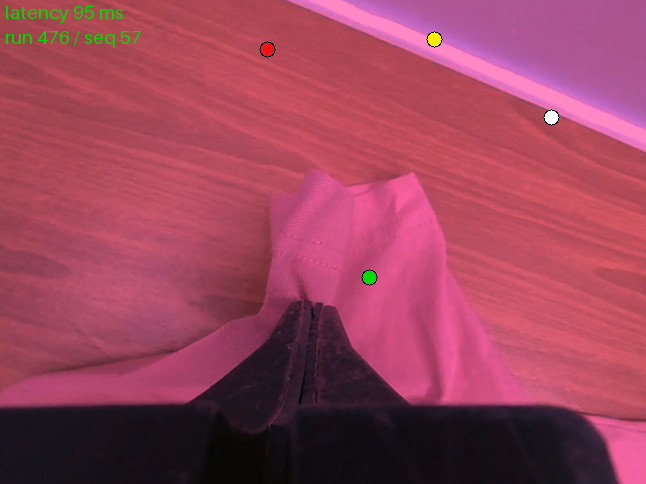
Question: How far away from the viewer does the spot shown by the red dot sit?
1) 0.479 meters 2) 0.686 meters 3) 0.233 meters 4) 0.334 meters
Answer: 3

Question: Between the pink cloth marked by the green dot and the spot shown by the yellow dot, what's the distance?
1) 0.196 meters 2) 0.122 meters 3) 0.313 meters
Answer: 2

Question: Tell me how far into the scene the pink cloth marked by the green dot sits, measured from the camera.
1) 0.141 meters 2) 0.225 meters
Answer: 2

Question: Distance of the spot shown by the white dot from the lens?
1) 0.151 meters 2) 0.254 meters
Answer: 2

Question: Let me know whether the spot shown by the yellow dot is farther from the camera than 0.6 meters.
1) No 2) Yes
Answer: 1

